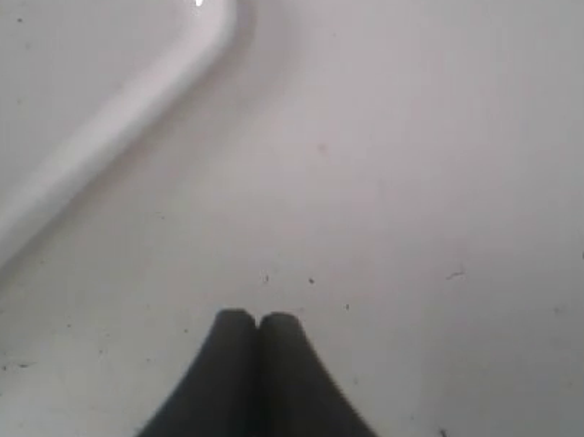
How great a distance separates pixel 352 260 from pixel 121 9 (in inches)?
4.91

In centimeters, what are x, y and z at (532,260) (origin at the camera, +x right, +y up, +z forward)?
(8.6, -1.5, 26.2)

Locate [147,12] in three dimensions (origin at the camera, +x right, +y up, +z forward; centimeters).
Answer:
(-5.4, 7.7, 25.9)

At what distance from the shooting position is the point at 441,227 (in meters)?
0.259

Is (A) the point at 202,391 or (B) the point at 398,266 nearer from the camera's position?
(A) the point at 202,391

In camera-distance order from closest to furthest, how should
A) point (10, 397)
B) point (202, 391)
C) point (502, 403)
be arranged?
1. point (202, 391)
2. point (10, 397)
3. point (502, 403)

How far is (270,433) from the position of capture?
9.3cm

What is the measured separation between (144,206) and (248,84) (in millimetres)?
61

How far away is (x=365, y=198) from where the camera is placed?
0.257 m

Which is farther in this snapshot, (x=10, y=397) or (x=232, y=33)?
(x=232, y=33)

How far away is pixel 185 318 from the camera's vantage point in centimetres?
23.2

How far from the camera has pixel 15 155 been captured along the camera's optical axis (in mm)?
235

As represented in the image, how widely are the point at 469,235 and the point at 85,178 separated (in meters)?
0.137

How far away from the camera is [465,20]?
0.287 metres

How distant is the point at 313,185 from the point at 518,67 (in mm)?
100

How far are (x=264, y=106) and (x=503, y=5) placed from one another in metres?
0.112

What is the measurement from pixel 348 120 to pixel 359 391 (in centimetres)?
9.7

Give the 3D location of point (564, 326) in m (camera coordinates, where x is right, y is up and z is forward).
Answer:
(0.095, -0.037, 0.257)

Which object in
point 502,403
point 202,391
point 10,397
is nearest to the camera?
point 202,391

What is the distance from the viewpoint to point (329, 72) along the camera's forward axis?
268mm

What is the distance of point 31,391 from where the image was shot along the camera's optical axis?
0.712 ft

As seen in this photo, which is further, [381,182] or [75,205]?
[381,182]

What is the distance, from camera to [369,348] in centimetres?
24.1
